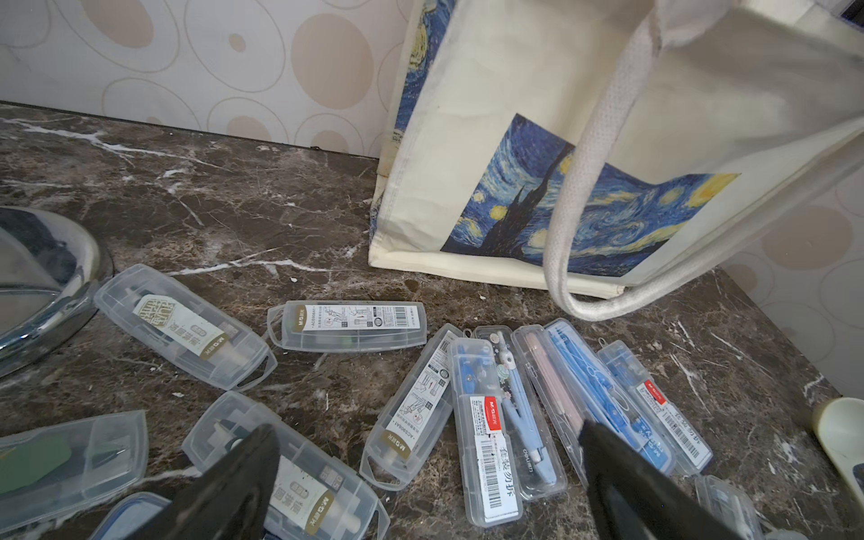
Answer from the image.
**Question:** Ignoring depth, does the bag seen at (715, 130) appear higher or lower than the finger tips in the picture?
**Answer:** Higher

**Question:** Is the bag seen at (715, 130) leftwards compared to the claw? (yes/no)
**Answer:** No

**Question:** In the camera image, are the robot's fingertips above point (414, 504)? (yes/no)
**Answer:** Yes

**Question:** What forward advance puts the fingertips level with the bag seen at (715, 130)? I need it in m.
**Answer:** 0.150

